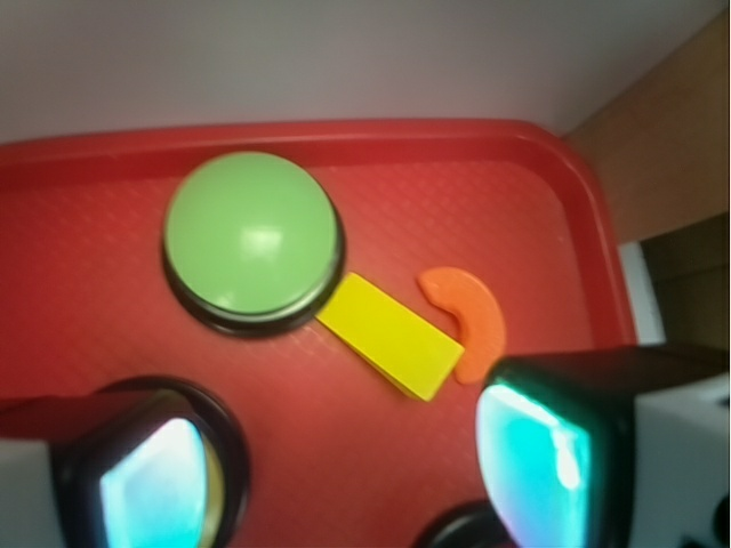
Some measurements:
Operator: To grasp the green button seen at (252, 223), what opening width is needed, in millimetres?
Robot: 70 mm wide.
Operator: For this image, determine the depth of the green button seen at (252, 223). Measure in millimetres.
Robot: 152 mm from the camera.
